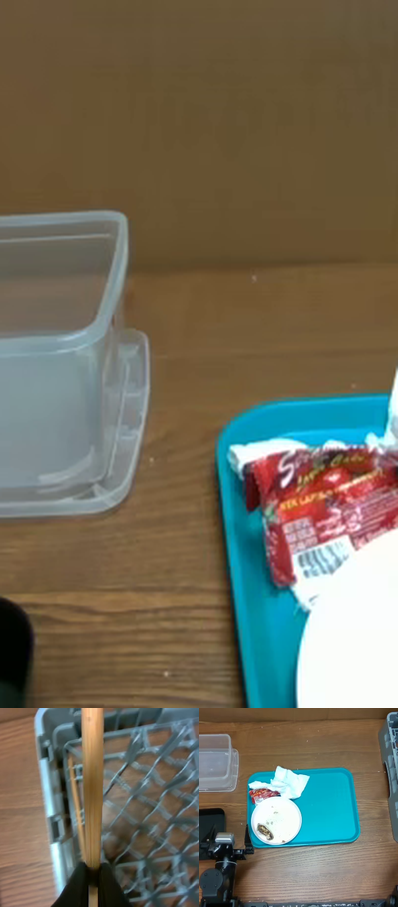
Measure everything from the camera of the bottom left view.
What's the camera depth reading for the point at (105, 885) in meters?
0.068
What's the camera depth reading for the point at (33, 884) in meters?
0.290
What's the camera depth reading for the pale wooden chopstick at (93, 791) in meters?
0.071
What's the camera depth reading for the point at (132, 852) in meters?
0.280
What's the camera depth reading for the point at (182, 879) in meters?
0.267
